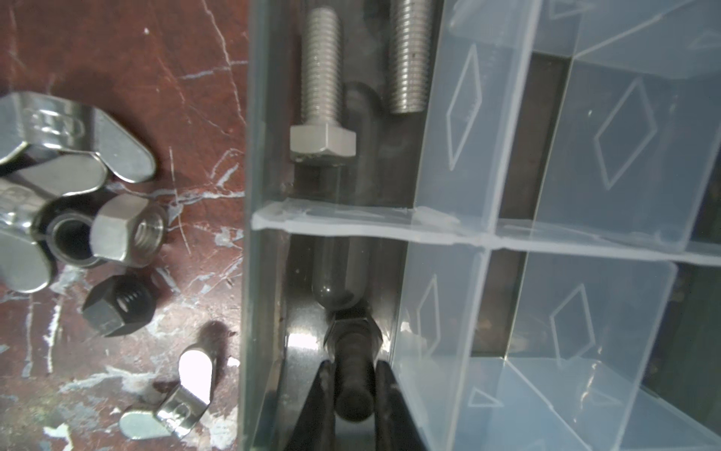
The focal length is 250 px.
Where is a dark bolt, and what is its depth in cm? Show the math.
Pixel: (118, 307)
Edges: (103, 281), (134, 331)
Apparent span = √((134 - 103)² + (331 - 281)²) = 59 px
True span ≈ 2.2 cm
Depth = focal length × true span / apparent span = 250 × 2.2 / 59 = 9.3 cm
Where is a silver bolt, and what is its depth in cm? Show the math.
Pixel: (409, 68)
Edges: (389, 55), (429, 57)
Apparent span = √((429 - 389)² + (57 - 55)²) = 40 px
True span ≈ 1.5 cm
Depth = focal length × true span / apparent span = 250 × 1.5 / 40 = 9.4 cm
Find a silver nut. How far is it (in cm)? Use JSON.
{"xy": [128, 227], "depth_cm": 9.1}
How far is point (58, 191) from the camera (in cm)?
9.7
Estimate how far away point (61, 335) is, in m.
0.116
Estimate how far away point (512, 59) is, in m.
0.063
